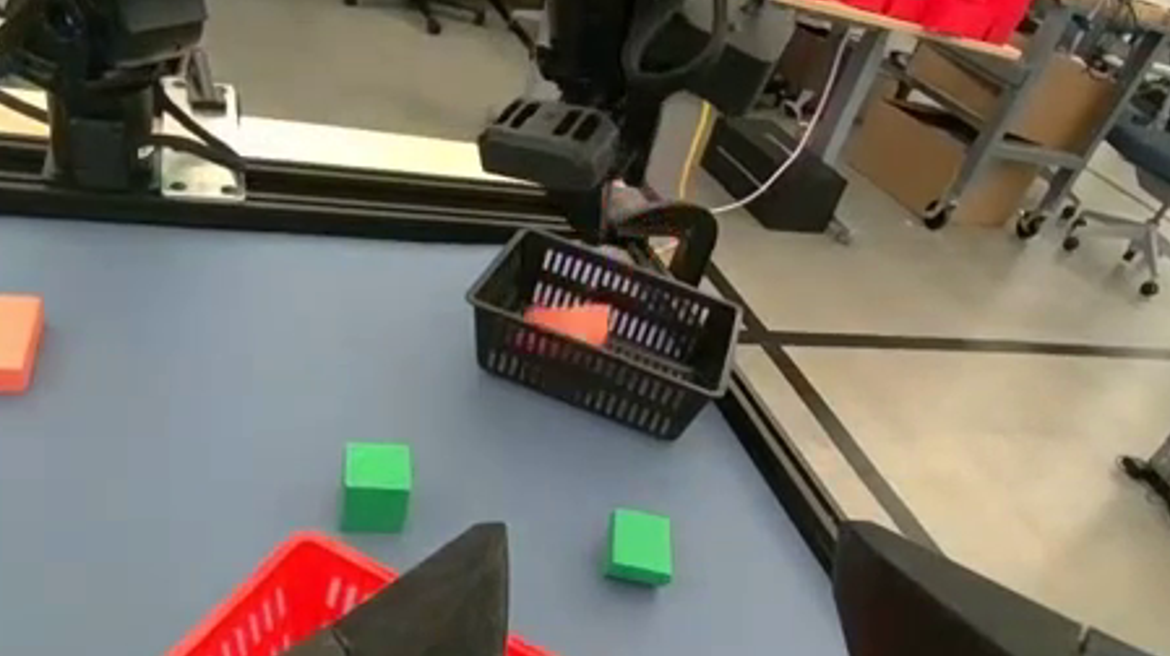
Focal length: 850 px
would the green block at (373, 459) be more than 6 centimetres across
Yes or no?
No
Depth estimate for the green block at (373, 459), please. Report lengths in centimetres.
I'd estimate 39 centimetres.
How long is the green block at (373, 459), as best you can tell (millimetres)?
close to 41 millimetres
